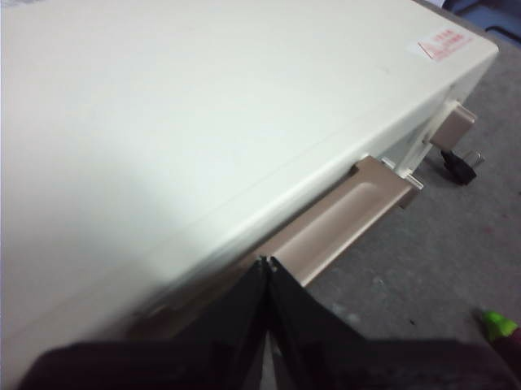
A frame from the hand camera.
Gripper frame: the beige bar handle's up/down offset from the tool axis? Reply in plain English.
=> Looks like 0.6 cm up.
Camera-to-beige bar handle range? Reply in plain English.
=> I'd estimate 15.7 cm.
Can you confirm the beige bar handle lies to the right of the end effector?
=> Yes.
